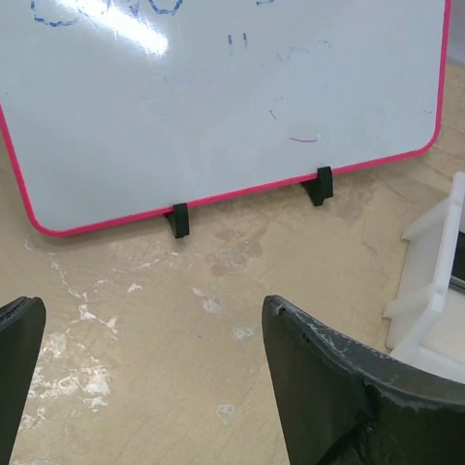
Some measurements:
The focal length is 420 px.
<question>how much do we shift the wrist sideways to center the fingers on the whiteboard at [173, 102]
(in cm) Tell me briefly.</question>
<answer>Something like 0.9 centimeters right.</answer>
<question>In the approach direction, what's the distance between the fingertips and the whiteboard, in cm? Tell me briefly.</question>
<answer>I'd say 24.5 centimeters.</answer>
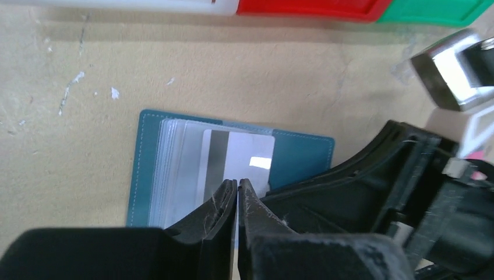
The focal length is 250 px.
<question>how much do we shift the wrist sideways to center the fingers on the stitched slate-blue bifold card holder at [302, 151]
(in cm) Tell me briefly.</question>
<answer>Something like 5.3 centimeters right.</answer>
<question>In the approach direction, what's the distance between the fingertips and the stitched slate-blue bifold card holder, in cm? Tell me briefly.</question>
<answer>I'd say 6.0 centimeters.</answer>
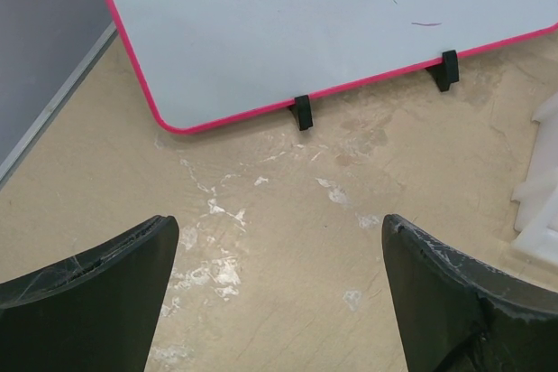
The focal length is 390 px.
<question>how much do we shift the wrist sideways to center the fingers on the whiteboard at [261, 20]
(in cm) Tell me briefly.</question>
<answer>Something like 2.3 centimeters left.</answer>
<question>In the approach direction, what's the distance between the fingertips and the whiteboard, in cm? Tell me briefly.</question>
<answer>I'd say 22.9 centimeters.</answer>
